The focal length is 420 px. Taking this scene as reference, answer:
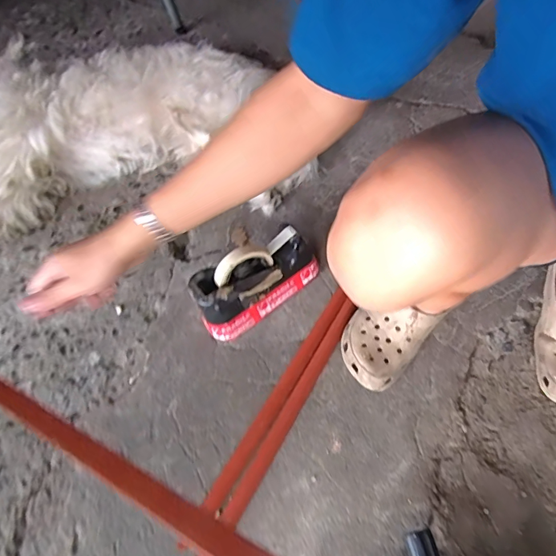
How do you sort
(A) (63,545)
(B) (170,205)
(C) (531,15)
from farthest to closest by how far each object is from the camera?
(A) (63,545), (B) (170,205), (C) (531,15)

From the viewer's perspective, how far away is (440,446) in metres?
0.59

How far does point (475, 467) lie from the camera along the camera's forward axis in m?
0.57

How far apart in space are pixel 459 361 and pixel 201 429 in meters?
0.40

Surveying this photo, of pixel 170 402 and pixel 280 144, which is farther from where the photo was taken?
pixel 170 402

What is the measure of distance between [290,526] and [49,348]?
0.48 m

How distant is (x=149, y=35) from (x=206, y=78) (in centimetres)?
52.0

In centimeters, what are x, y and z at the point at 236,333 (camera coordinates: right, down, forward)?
(-6.3, 8.8, 70.0)

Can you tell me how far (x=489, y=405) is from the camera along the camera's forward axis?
60.4 centimetres

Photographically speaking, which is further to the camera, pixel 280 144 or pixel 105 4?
pixel 105 4

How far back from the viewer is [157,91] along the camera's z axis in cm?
83.3

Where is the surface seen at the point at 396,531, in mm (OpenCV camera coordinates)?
(154, 324, 550)

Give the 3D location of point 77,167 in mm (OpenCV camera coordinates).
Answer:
(-402, -228, 891)

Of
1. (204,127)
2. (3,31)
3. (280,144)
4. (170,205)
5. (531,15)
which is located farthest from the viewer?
(3,31)

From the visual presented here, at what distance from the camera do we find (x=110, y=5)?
4.375ft

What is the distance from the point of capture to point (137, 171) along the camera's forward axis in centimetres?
90.6

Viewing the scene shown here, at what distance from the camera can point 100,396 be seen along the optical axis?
704 millimetres

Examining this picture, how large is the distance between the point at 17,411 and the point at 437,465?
49.9 cm

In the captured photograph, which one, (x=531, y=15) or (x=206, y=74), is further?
(x=206, y=74)

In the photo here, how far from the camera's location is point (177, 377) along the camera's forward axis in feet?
2.27

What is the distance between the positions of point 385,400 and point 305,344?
14.8cm

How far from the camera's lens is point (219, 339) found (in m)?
0.70

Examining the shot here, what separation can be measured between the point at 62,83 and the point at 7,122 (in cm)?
12.7
